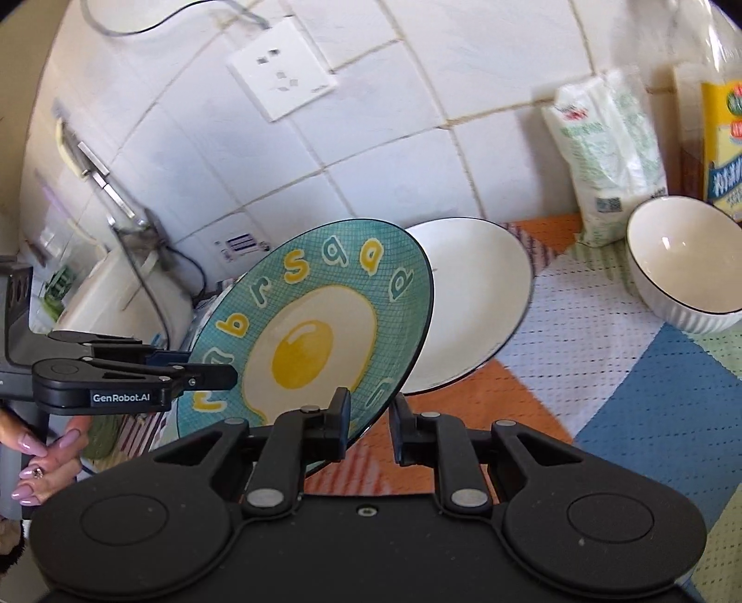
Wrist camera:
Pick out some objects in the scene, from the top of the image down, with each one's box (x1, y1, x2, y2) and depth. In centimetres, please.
- white wall socket: [228, 17, 337, 121]; 26.7 cm
- white plastic packet: [543, 67, 667, 247]; 19.7 cm
- white plate: [402, 218, 533, 394]; 28.7 cm

